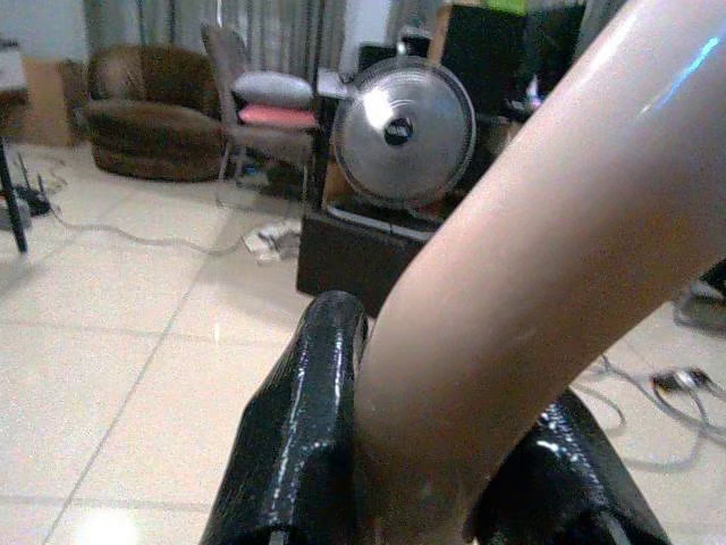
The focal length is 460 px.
[request] The fan at pixel 402,132 and the spot at 306,318: distance? A rough figure will do. Don't guess: give None if it isn't shown.
[reply] 127 cm.
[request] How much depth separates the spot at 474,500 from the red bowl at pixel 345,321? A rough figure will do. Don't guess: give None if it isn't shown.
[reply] None
[request] I'm trying to tell which is farther from the camera, the spot at 364,395 or the spot at 664,408.
[reply] The spot at 664,408.
[request] Quick one: depth of the spot at 651,250? A rough figure will do.
[reply] 7 cm.
